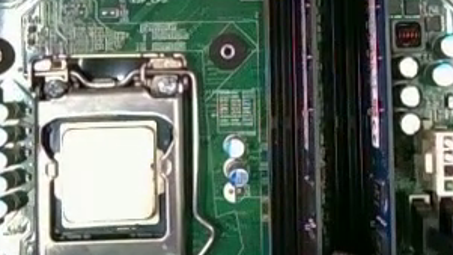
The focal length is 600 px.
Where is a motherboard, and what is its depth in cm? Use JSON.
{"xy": [94, 121], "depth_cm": 18.8}
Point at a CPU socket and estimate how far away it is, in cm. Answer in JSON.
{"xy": [116, 163], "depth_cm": 18.8}
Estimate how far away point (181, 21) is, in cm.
19.7
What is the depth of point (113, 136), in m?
0.188
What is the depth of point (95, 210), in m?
0.187
